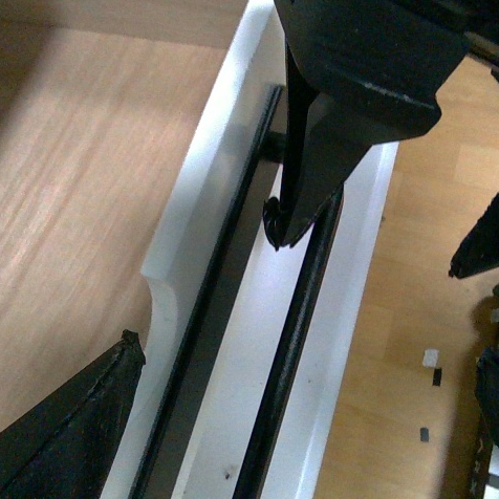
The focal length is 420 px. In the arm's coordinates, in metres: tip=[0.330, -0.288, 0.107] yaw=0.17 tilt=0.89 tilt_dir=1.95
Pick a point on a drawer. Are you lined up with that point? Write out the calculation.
Drawer: at (53, 205)
Going straight down, the gripper lands at: (314, 354)
Gap right in the image: about -0.163 m
Gap up in the image: about 0.096 m
Image right, in the arm's axes = (cos(yaw), sin(yaw)) = (cos(0.17), sin(0.17)) = (0.986, 0.169)
Image up, in the arm's axes = (-sin(yaw), cos(yaw)) = (-0.169, 0.986)
Move = gap right * image right + gap up * image up = -0.163 * (0.986, 0.169) + 0.096 * (-0.169, 0.986) = (-0.177, 0.067) m
Goal = tip + move = (0.330, -0.288) + (-0.177, 0.067) = (0.153, -0.221) m
Length of the move = sqrt((-0.177)^2 + 0.067^2) = 0.189 m
Lined up (within 0.02 m)? 0.189 >= 0.02, so no
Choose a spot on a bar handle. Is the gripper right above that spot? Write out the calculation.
Bar handle: at (290, 343)
Going straight down, the gripper lands at: (314, 354)
Gap right in the image: about -0.008 m
Gap up in the image: about 0.003 m
Image right, in the arm's axes = (cos(yaw), sin(yaw)) = (cos(0.17), sin(0.17)) = (0.986, 0.169)
Image up, in the arm's axes = (-sin(yaw), cos(yaw)) = (-0.169, 0.986)
Move = gap right * image right + gap up * image up = -0.008 * (0.986, 0.169) + 0.003 * (-0.169, 0.986) = (-0.008, 0.002) m
Goal = tip + move = (0.330, -0.288) + (-0.008, 0.002) = (0.322, -0.286) m
Length of the move = sqrt((-0.008)^2 + 0.002^2) = 0.008 m
Lined up (within 0.02 m)? 0.008 < 0.02, so yes
